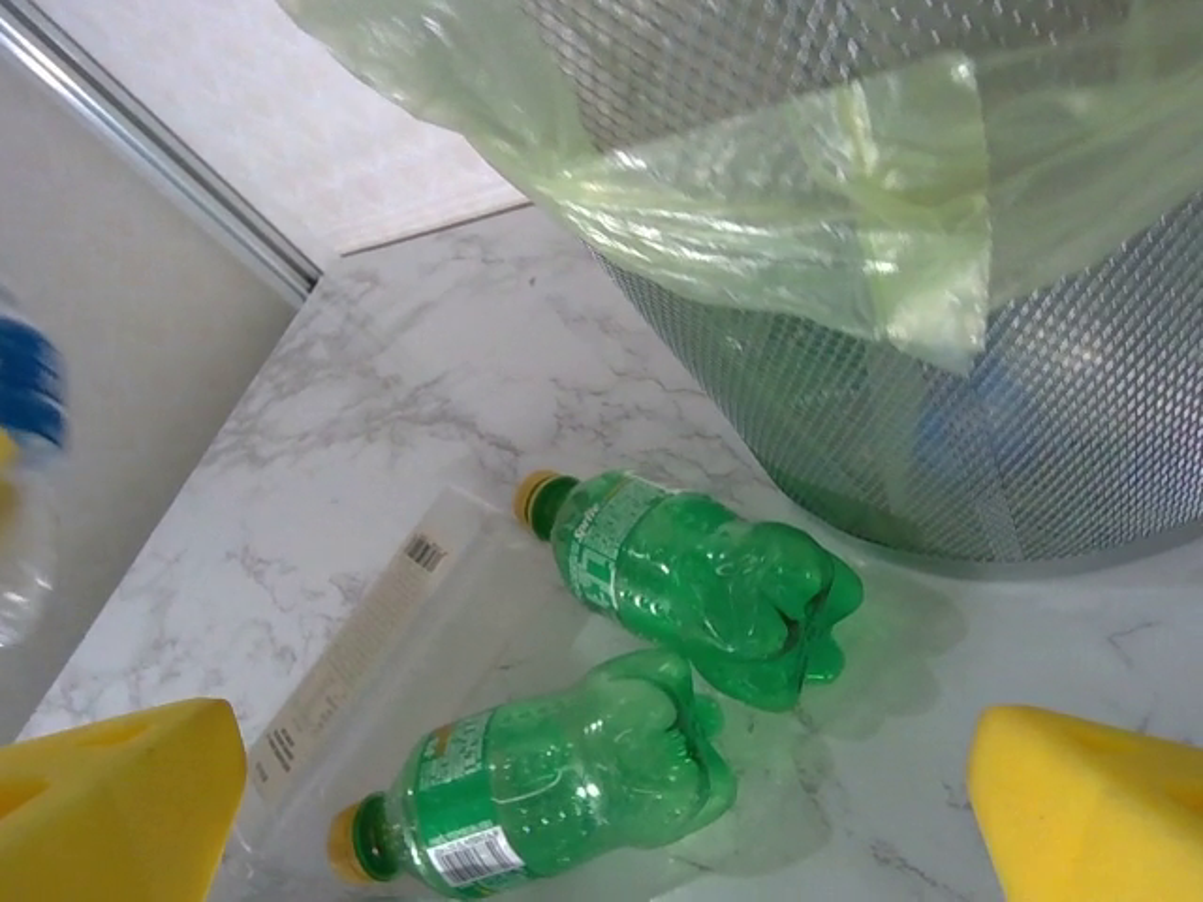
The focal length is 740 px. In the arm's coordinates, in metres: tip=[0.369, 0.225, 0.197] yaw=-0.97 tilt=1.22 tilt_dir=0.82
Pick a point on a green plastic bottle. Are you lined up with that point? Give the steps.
Green plastic bottle: pixel (515, 793)
Where the gripper would land if lowered straight down: below the image
Gap right in the image ~ -0.105 m
Gap up in the image ~ 0.043 m
Image right, in the arm's axes = (cos(yaw), sin(yaw)) = (cos(-0.97), sin(-0.97)) = (0.565, -0.825)
Image up, in the arm's axes = (-sin(yaw), cos(yaw)) = (0.825, 0.565)
Move = gap right * image right + gap up * image up = -0.105 * (0.565, -0.825) + 0.043 * (0.825, 0.565) = (-0.024, 0.111) m
Target = tip + move = (0.369, 0.225) + (-0.024, 0.111) = (0.345, 0.336) m
Length of the move = sqrt((-0.024)**2 + 0.111**2) = 0.114 m
Lined up (within 0.02 m)? 0.114 >= 0.02, so no
